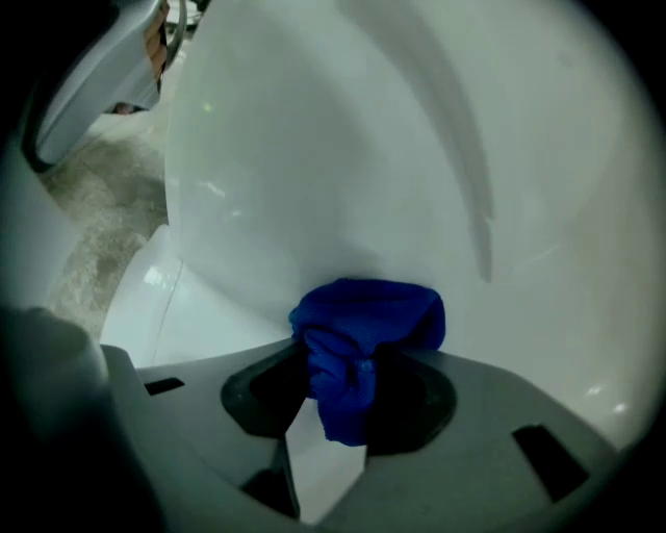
2 inches — is the spot at pixel (x=272, y=316) closer than that to the camera? (yes/no)
no
what is distance of the spot at pixel (x=277, y=325) to the camera
[inches]
3.5 inches
Guess how far the spot at pixel (x=224, y=292) is from the lens. [inches]
3.3 inches
Say how far the spot at pixel (x=269, y=350) is from the spot at pixel (x=272, y=316). [inches]
0.8 inches
Distance of the spot at pixel (x=277, y=325) relative to the spot at pixel (x=264, y=315)? [inches]
0.4 inches
Report the depth value at the spot at pixel (x=255, y=315). [inches]
3.4 inches
